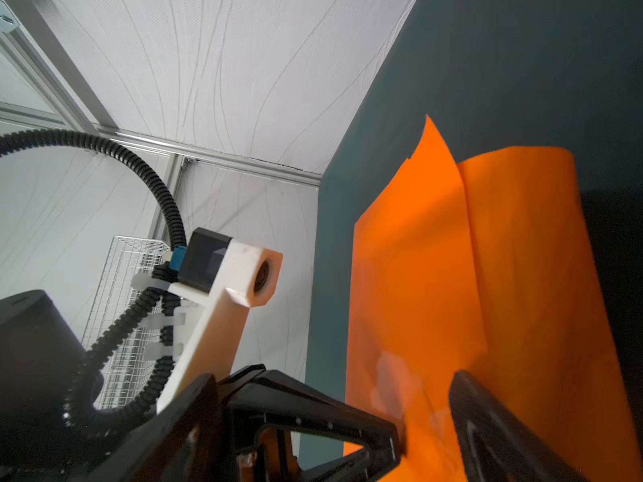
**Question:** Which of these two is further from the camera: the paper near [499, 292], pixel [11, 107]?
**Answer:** pixel [11, 107]

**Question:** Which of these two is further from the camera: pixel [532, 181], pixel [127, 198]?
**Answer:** pixel [127, 198]

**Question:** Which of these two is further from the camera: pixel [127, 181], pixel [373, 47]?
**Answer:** pixel [127, 181]

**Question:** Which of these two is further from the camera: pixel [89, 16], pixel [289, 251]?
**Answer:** pixel [289, 251]

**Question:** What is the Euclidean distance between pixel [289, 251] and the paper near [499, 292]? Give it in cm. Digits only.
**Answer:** 66.7

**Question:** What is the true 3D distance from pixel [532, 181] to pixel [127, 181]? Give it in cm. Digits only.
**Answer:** 81.2

